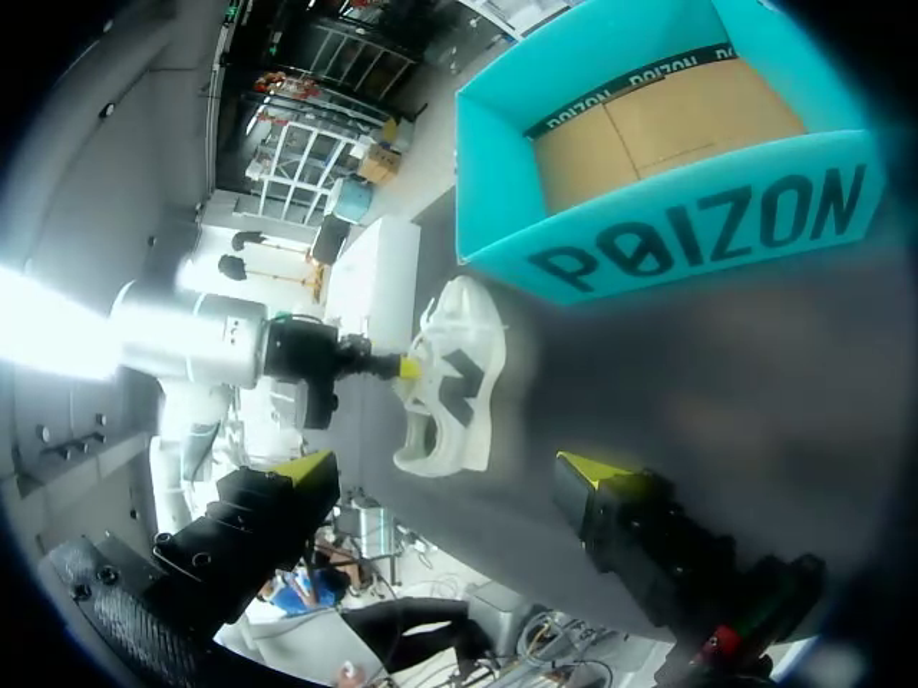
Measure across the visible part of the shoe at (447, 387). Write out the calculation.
True size ≈ 27.5 cm
Endpoints: (432, 476), (467, 277)
Size in the image = √((467 - 432)² + (476 - 277)²) = 202 px
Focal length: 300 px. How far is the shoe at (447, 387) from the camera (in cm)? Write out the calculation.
Depth = focal length · true size / size in the image = 300 · 27.5 / 202 = 40.8 cm
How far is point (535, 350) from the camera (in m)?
0.37
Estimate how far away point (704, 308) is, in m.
0.20
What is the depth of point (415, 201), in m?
2.44
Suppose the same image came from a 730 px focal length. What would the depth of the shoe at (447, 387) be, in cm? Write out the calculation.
Depth = focal length · true size / size in the image = 730 · 27.5 / 202 = 99.4 cm
